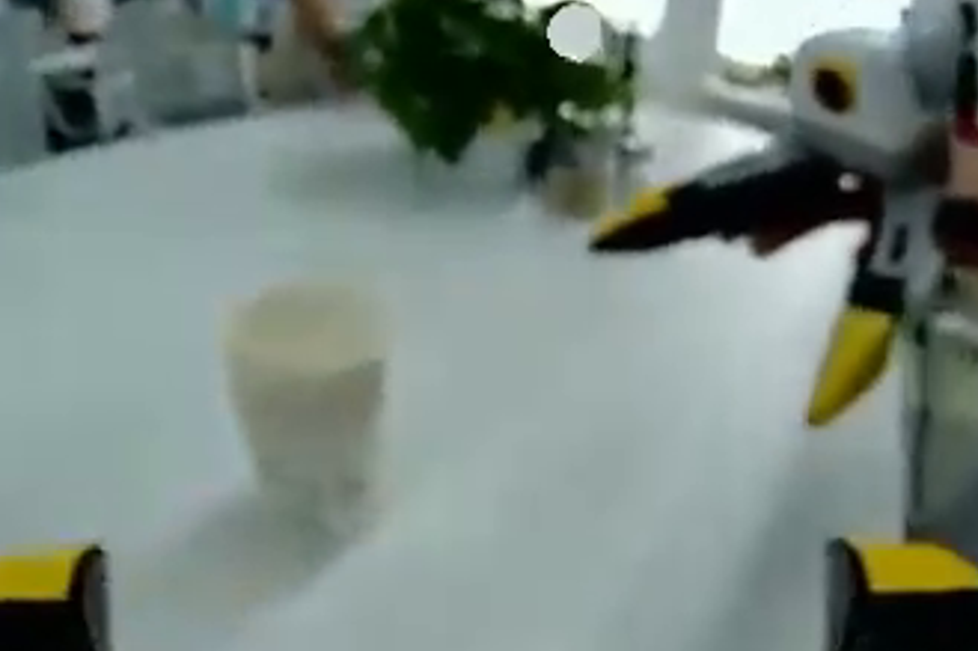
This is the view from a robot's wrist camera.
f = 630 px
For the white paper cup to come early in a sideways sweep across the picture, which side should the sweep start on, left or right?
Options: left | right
left
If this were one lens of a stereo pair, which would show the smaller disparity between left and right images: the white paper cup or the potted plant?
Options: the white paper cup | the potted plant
the potted plant
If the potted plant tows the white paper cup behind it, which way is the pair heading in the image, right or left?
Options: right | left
right
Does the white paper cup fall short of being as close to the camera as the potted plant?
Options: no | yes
no
